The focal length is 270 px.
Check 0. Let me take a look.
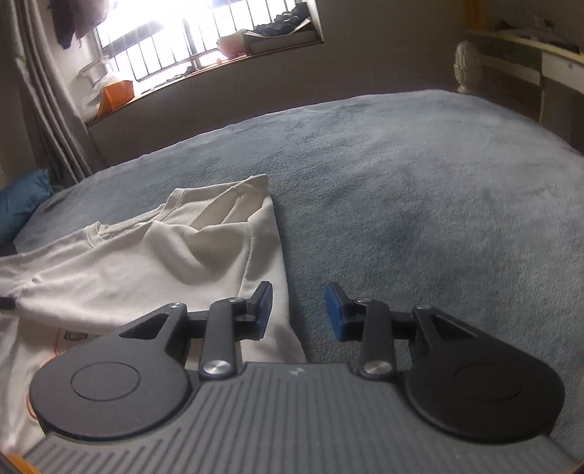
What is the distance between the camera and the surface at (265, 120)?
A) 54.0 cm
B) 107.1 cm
A
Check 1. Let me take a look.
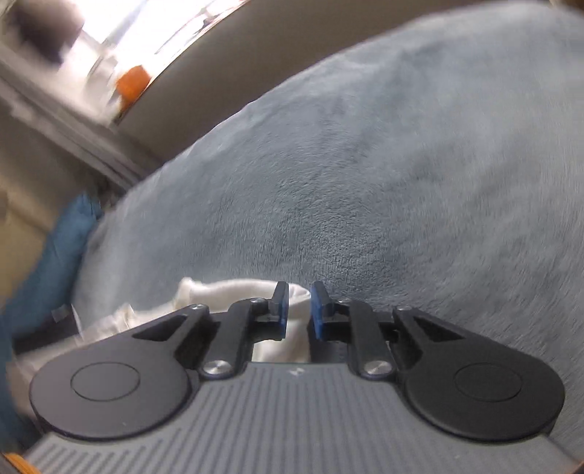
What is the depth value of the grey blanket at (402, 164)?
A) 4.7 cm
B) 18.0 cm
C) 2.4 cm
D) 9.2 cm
B
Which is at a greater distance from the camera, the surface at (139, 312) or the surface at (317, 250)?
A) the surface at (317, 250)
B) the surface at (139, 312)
B
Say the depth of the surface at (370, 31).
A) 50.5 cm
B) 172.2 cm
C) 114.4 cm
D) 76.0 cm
D
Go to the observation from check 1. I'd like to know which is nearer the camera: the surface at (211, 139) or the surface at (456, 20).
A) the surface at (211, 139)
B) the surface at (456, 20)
B
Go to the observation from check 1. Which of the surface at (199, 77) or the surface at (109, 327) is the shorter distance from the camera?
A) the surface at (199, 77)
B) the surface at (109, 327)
B
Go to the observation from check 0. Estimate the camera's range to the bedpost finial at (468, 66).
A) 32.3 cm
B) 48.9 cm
B
